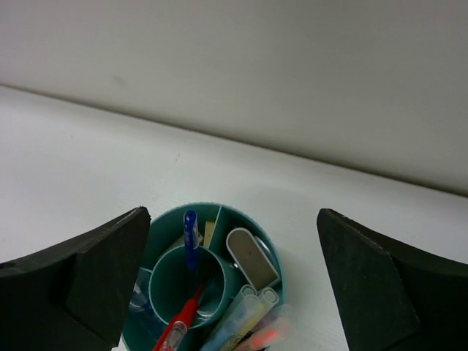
**To grab the red pen at pixel 178,325, do I steer left or right?**
Left

**Left or right of the claw is the blue pen at pixel 190,234?**
Left

**Along the approach direction, how far must the gripper still advance to reach the blue pen at pixel 190,234 (centimetres)?**
2.1 centimetres

